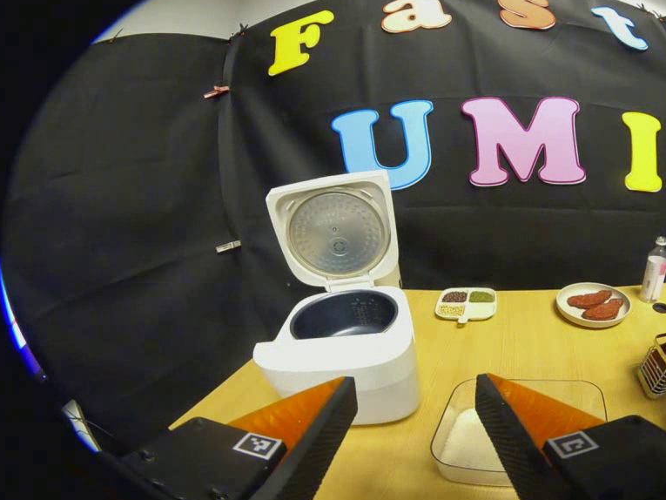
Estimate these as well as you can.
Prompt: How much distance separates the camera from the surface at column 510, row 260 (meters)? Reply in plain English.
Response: The camera is 0.708 metres from the surface at column 510, row 260.

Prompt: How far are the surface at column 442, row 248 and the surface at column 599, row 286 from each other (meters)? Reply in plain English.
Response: Roughly 0.498 metres.

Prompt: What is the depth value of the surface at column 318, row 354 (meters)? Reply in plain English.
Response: I'd say 0.327 metres.

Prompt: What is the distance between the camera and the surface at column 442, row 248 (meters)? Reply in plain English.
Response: About 0.804 metres from the camera.

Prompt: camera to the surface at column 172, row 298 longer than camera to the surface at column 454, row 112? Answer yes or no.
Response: Yes.

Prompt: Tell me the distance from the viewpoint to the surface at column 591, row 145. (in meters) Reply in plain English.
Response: 0.468 metres.

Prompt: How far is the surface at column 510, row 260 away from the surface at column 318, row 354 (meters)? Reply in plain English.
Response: approx 0.678 metres

